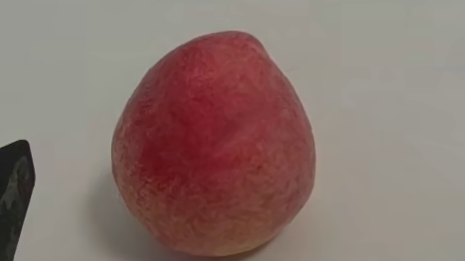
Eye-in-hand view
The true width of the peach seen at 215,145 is 7.0 centimeters.
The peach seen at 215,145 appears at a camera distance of 20.0 centimeters.
